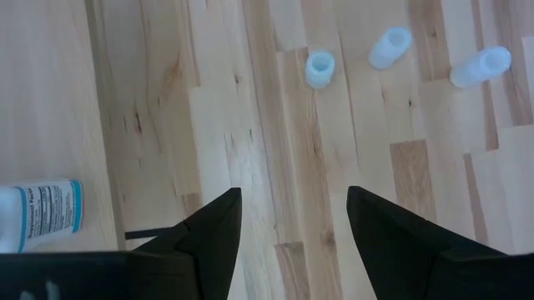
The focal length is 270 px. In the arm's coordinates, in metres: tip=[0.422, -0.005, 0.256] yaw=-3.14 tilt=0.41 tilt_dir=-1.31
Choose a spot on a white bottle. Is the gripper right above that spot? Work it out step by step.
White bottle: at (42, 204)
Going straight down, the gripper lands at: (299, 175)
Error right in the image ≈ -0.193 m
Error up in the image ≈ -0.017 m
Image right, in the arm's axes = (cos(yaw), sin(yaw)) = (cos(-3.14), sin(-3.14)) = (-1.000, -0.002)
Image up, in the arm's axes = (-sin(yaw), cos(yaw)) = (0.002, -1.000)
Move = error right * image right + error up * image up = -0.193 * (-1.000, -0.002) + (-0.017) * (0.002, -1.000) = (0.193, 0.017) m
Goal = tip + move = (0.422, -0.005) + (0.193, 0.017) = (0.615, 0.012) m
Distance to move = sqrt(0.193^2 + 0.017^2) = 0.194 m
Lined up (within 0.02 m)? 0.194 >= 0.02, so no
